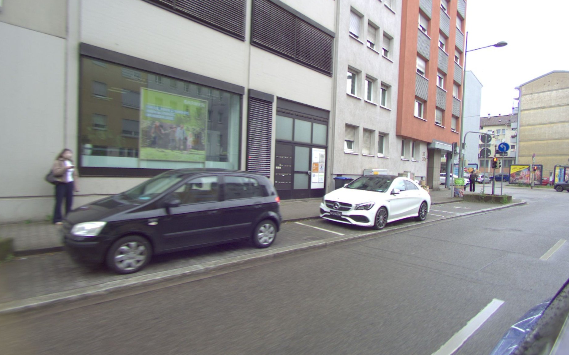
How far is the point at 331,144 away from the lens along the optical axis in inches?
563

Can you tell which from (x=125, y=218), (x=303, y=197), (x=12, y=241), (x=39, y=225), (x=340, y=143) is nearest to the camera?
(x=125, y=218)

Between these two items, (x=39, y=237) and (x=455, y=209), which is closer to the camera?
(x=39, y=237)

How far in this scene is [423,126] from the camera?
20970 millimetres

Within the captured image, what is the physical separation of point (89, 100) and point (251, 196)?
34.4ft

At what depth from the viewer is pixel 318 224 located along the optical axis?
8.34 m

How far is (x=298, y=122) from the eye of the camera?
500 inches

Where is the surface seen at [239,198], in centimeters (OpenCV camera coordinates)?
(-85, 37, 572)

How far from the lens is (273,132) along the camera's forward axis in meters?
11.6

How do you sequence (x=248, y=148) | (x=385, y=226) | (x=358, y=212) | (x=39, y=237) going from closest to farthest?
(x=39, y=237) < (x=358, y=212) < (x=385, y=226) < (x=248, y=148)

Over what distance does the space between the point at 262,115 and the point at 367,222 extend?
5980 millimetres

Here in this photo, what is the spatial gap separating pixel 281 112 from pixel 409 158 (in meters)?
11.6

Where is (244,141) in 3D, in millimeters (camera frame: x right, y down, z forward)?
(-1402, -1223, 10656)

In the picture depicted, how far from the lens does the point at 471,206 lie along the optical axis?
1478cm

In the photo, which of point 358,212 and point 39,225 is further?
point 358,212

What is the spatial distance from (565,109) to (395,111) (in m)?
55.4

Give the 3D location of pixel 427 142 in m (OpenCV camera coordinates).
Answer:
(10.34, -2.45, 22.33)

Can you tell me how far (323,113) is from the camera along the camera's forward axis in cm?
1388

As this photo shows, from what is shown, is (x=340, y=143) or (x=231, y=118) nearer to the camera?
(x=231, y=118)

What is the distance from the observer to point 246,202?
551cm

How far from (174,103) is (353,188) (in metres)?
5.84

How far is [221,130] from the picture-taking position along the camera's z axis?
44.7 ft

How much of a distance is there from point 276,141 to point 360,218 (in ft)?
16.9
